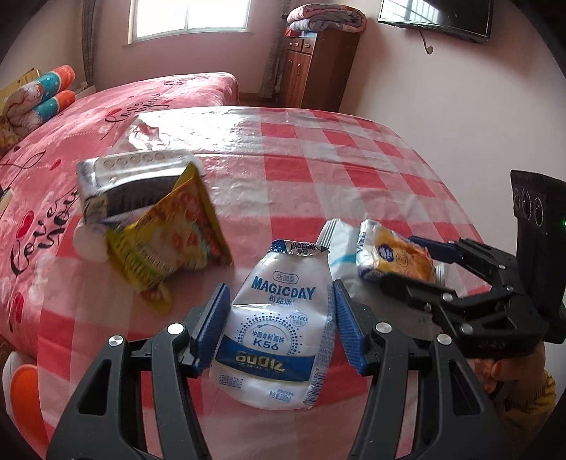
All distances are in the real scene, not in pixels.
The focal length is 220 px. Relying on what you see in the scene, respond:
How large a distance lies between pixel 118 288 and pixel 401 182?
38.0 cm

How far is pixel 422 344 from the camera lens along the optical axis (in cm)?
6.6

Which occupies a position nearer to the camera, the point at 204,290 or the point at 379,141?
the point at 204,290

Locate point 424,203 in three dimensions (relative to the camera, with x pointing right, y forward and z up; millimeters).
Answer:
(219, 273, 41)

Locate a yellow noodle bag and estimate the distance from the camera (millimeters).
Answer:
(169, 241), 136 millimeters

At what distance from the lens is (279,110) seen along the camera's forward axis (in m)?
0.390

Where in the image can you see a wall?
(459, 124)

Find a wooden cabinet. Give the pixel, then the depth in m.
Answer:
(314, 67), 1.166 m

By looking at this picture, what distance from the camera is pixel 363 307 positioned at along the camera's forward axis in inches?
3.57

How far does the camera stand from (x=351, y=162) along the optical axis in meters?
0.300

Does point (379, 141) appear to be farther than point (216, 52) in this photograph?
No

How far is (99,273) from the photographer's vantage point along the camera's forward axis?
13.5 centimetres

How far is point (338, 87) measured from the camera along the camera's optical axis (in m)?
1.305

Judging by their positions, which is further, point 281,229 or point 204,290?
point 281,229

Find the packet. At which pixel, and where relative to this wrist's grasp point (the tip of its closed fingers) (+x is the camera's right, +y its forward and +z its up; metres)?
(396, 258), offset (0.089, 0.017, 0.014)

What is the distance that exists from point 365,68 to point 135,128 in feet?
4.553

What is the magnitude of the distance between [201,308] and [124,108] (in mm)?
984

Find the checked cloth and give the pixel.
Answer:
(318, 170)

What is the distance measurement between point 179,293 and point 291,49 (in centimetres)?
217.6

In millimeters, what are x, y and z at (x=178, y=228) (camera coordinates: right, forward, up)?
(-70, 139, 2)

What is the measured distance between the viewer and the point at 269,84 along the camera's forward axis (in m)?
2.046

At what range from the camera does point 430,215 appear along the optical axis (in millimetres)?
258
